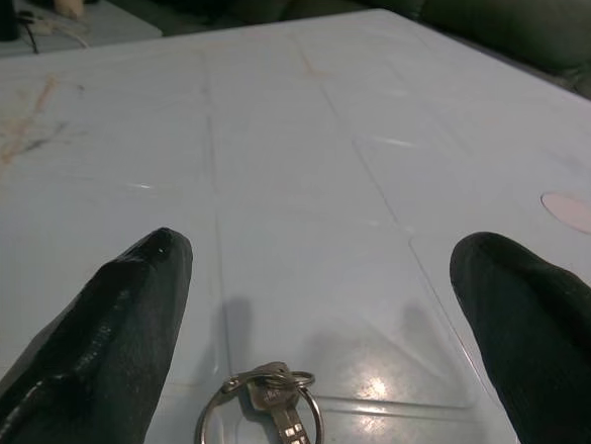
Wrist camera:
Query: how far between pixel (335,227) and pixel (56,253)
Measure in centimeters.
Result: Roughly 14.1 centimeters.
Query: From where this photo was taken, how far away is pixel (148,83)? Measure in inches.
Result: Roughly 12.5 inches.
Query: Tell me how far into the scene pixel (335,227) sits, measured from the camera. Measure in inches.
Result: Roughly 9.3 inches.
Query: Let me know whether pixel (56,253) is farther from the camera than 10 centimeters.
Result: Yes.
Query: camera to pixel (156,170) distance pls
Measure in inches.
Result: Roughly 9.4 inches.
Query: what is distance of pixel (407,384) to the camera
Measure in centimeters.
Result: Roughly 16.7 centimeters.
